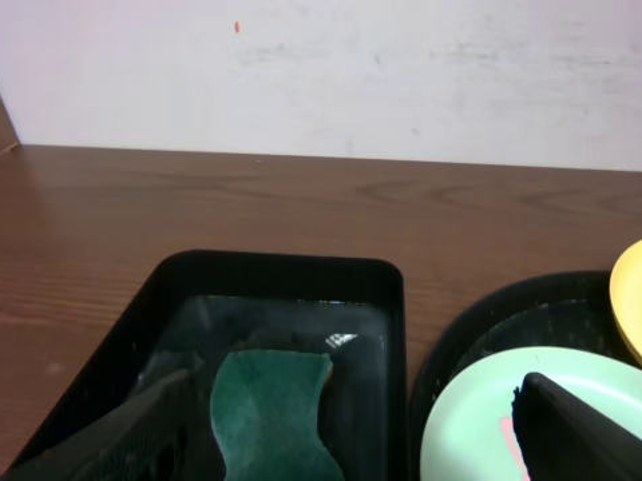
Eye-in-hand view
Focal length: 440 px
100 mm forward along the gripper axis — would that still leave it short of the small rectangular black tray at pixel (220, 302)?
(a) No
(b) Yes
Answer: b
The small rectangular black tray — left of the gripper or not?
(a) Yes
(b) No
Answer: a
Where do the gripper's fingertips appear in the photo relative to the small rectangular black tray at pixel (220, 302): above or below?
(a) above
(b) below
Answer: b
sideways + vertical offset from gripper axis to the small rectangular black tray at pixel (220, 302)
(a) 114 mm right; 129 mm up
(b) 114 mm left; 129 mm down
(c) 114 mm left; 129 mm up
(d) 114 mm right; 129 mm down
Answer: b
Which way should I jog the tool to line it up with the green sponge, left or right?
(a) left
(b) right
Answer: a
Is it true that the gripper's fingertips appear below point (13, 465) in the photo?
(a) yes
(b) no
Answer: b
